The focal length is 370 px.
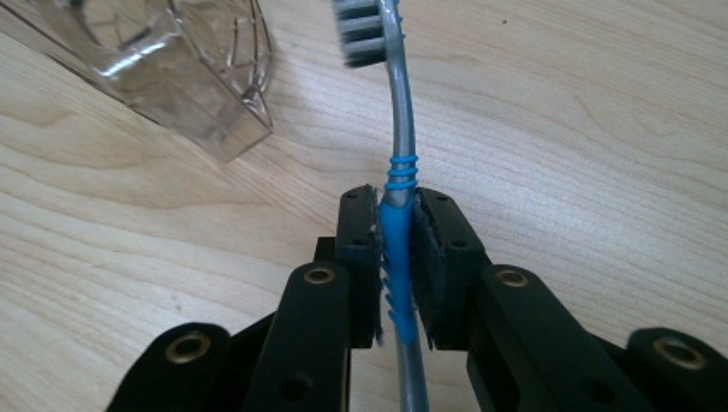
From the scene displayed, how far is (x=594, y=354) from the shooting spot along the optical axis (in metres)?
0.054

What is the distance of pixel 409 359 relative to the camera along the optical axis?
100 millimetres

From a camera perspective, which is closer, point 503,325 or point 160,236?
point 503,325

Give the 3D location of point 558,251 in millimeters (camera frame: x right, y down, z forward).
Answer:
(76, 18, 144)

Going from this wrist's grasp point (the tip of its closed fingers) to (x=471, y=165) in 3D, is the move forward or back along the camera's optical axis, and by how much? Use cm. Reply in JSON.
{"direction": "forward", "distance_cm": 4.1}

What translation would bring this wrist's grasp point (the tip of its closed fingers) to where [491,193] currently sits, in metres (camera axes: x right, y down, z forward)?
(0.043, -0.012, 0.038)

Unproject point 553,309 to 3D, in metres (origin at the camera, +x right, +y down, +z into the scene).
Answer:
(0.033, 0.018, 0.064)

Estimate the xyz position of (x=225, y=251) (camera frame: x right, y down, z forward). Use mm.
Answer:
(-57, 19, 156)

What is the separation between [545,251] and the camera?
0.473 feet

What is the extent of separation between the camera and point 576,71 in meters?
0.158

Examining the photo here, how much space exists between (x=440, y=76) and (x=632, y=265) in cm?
10.7

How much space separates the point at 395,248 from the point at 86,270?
14.3cm

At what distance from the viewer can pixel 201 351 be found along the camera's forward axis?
0.190ft

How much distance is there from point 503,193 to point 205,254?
4.95 inches

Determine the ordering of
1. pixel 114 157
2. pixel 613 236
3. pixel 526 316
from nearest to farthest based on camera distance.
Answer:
pixel 526 316 < pixel 613 236 < pixel 114 157

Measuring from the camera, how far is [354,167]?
0.158 m

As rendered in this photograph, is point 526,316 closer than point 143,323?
Yes

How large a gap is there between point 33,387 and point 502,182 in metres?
0.208

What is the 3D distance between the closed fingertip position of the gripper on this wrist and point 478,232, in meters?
0.051

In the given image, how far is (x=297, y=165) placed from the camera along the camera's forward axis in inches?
6.32

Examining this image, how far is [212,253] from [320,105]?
0.079 m

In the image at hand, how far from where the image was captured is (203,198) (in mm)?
161

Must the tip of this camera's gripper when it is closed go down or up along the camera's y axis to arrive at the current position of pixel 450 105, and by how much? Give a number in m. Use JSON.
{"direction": "up", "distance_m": 0.050}

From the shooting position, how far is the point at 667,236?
141 millimetres

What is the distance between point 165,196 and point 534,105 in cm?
16.4

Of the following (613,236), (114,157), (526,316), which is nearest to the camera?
(526,316)

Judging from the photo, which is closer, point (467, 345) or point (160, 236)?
point (467, 345)
